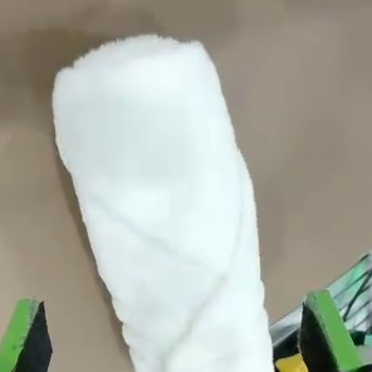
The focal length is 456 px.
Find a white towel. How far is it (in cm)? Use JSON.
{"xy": [162, 224], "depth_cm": 20.3}
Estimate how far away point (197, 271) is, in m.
0.210
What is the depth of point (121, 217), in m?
0.206
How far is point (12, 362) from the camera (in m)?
0.102
